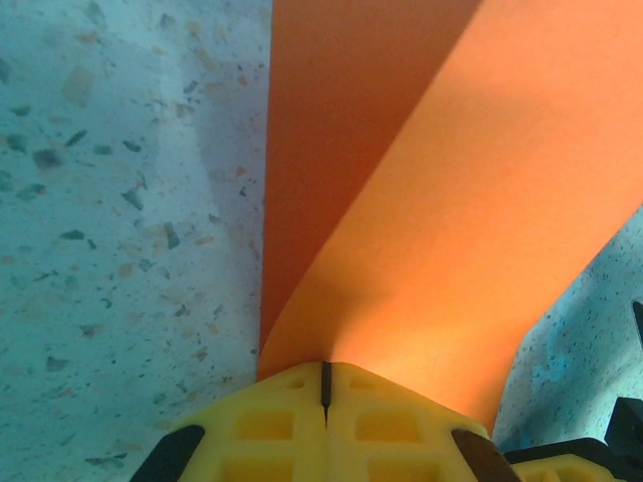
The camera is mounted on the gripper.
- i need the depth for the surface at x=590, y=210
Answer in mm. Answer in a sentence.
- From the lens, the surface at x=590, y=210 is about 138 mm away.
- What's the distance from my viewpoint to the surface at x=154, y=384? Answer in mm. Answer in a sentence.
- The range from the camera to the surface at x=154, y=384 is 73 mm.
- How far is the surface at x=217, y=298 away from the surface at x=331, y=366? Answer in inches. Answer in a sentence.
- From the surface at x=217, y=298 to the surface at x=331, y=366 it is 1.1 in.
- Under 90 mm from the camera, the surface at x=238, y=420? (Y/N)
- Y
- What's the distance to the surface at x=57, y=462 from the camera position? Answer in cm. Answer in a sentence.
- From the lens, the surface at x=57, y=462 is about 6.7 cm away.
